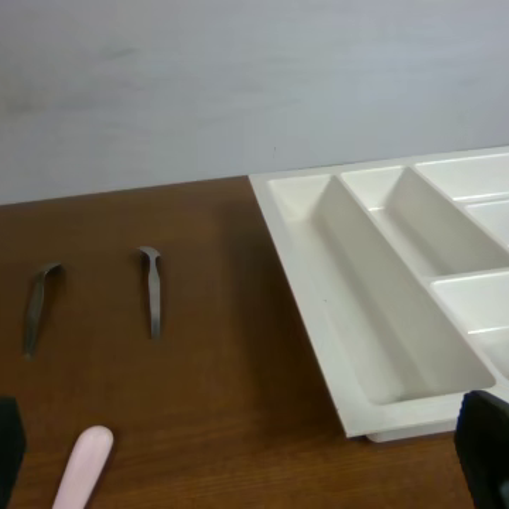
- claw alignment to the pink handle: left: 9.0 cm, down: 15.2 cm
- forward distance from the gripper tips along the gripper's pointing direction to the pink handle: 12.5 cm
